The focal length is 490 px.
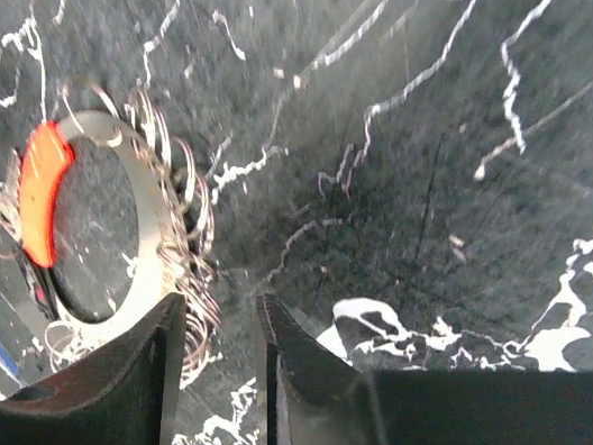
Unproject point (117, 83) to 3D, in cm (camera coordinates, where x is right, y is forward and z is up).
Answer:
(-5.7, 15.2, 4.4)

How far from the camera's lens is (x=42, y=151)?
0.593 ft

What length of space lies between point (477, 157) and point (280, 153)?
0.05 m

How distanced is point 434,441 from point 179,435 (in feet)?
0.75

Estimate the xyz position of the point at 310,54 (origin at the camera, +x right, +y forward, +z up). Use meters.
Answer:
(0.003, 0.118, 0.040)

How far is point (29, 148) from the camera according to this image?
186mm

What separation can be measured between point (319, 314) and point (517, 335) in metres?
0.05

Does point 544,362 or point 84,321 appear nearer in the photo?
point 544,362

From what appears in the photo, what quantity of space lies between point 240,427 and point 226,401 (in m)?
0.01

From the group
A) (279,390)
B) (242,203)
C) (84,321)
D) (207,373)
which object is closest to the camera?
(279,390)

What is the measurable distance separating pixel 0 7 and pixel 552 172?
181mm

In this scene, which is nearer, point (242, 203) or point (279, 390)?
point (279, 390)

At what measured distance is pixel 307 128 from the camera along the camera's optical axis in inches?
4.98

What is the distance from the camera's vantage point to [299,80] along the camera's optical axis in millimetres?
122

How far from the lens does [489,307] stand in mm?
122

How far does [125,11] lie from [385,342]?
12.2 centimetres

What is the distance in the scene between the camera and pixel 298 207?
138 mm

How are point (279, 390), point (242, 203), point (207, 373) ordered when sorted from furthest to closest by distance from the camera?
point (207, 373), point (242, 203), point (279, 390)

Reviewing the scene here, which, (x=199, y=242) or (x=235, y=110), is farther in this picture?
(x=199, y=242)

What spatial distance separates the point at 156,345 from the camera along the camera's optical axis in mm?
99

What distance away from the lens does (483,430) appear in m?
0.03

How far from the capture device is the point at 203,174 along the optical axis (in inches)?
5.92

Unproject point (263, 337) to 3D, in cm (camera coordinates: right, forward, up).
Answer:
(-0.7, 10.3, -2.5)
